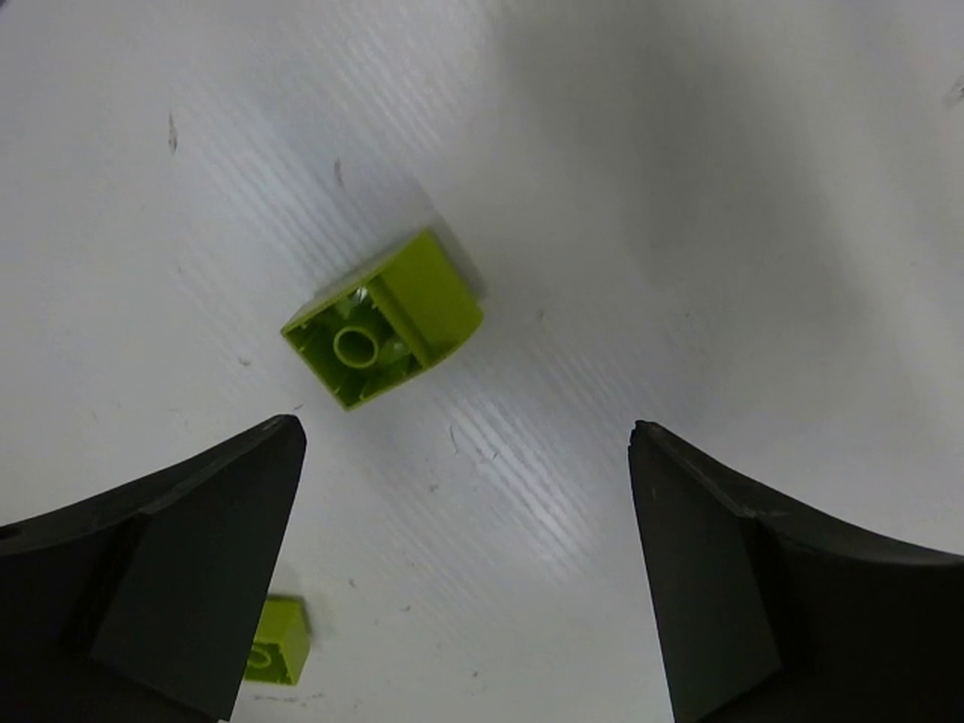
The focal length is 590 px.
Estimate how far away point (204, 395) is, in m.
0.212
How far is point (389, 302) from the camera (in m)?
0.157
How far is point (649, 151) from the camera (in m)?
0.155
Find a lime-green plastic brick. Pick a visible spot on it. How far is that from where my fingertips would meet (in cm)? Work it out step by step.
Where the fingertips would meet: pixel (458, 433), depth ~ 14.9 cm
Lime-green plastic brick: pixel (389, 323), depth ~ 16.9 cm
Ahead = object depth - fingertip depth = 16.9 - 14.9 = 2.0 cm
Right of the fingertips ~ -2.0 cm
Down from the fingertips ~ -2.9 cm
Total distance = sqrt(ahead**2 + right**2 + down**2) = sqrt(2.0**2 + (-2.0)**2 + (-2.9)**2) = 4.1 cm
